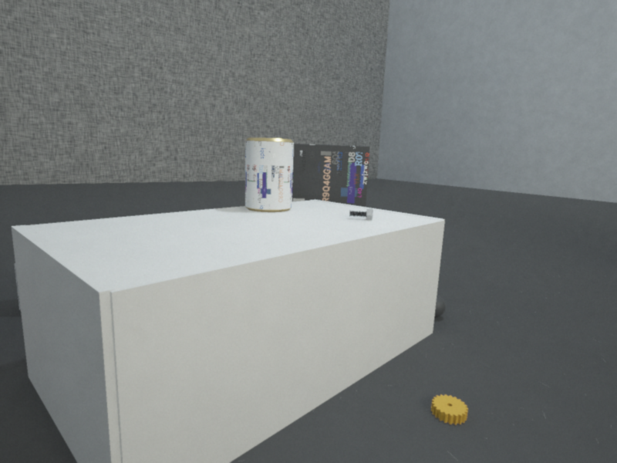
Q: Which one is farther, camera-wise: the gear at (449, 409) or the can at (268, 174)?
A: can
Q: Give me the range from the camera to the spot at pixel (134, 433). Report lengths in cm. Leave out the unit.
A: 28.0
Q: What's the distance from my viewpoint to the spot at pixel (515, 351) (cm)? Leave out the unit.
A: 57.5
